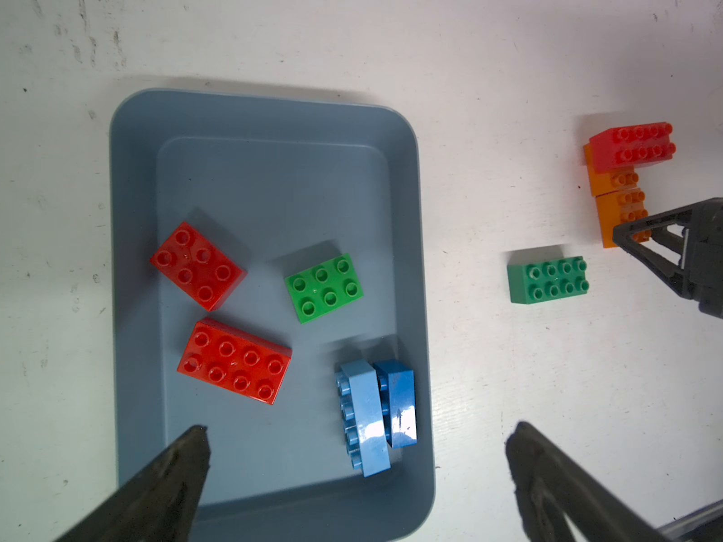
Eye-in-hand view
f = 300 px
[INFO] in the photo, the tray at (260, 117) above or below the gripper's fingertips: above
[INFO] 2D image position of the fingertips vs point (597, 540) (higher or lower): higher
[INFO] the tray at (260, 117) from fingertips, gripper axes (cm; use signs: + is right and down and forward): (-6.8, -7.9, 16.4)
